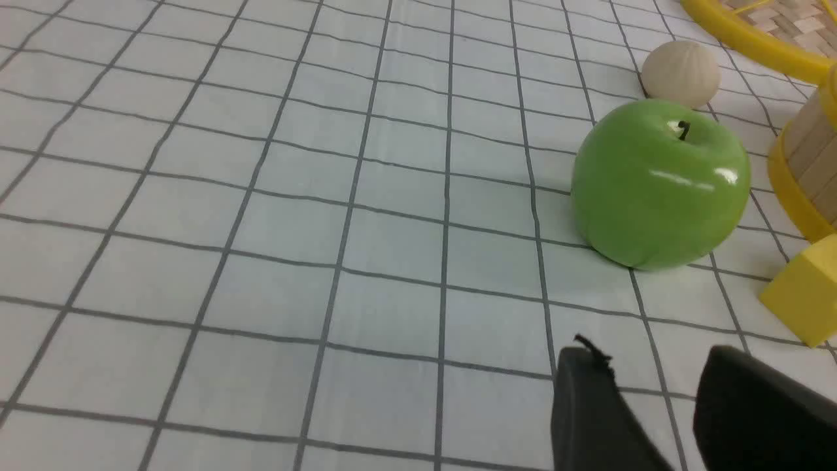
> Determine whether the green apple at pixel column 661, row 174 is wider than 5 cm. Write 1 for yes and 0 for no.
1
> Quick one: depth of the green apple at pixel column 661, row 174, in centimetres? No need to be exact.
26 cm
